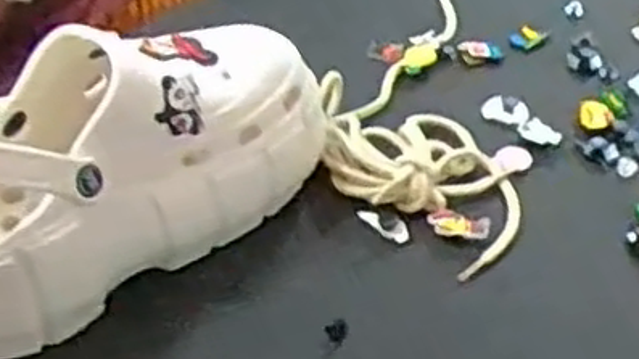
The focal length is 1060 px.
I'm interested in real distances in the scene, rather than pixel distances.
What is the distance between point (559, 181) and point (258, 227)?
195 millimetres

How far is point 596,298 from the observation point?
58.4 centimetres

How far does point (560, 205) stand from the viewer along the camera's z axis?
2.108ft

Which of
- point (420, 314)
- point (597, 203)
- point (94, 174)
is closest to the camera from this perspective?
point (94, 174)

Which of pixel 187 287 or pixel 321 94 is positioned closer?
pixel 187 287

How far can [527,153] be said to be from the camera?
67.2 cm

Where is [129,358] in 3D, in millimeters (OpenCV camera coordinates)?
(-98, 92, 547)

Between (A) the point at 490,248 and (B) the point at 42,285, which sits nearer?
(B) the point at 42,285

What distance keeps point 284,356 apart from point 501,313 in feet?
0.39

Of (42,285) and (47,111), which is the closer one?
(42,285)

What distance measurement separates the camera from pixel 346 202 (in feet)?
2.04

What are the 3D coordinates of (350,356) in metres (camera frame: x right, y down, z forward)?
(0.016, 0.093, 0.555)

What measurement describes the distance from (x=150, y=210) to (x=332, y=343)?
0.12m

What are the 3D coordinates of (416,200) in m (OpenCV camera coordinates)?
(0.057, 0.012, 0.623)

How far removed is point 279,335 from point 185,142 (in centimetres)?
11.3

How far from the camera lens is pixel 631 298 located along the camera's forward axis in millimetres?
584

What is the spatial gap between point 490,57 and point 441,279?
22.2 centimetres

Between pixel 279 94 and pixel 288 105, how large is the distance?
0.045 feet

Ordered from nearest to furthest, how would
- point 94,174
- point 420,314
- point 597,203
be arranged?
point 94,174
point 420,314
point 597,203

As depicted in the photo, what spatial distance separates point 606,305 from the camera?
581 mm

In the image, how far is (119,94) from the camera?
530 mm

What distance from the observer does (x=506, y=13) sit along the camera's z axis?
3.307 ft

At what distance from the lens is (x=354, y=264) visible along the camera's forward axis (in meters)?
0.60
